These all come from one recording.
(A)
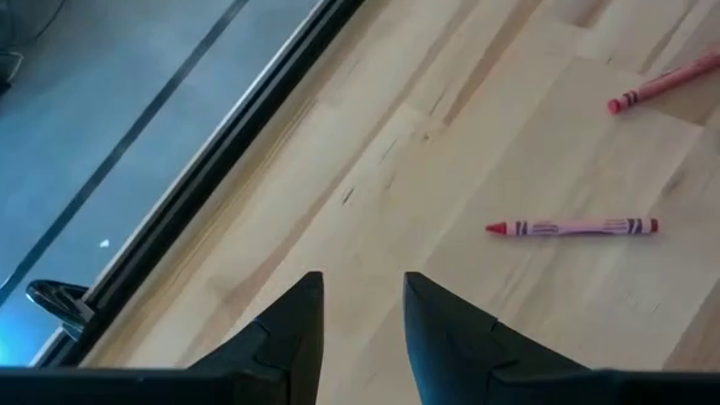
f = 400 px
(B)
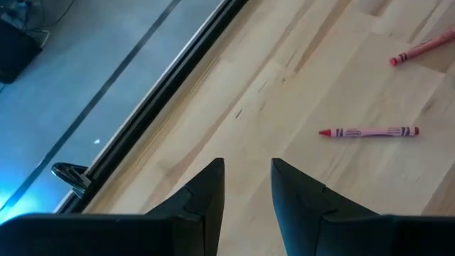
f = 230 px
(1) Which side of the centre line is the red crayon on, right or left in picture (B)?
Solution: right
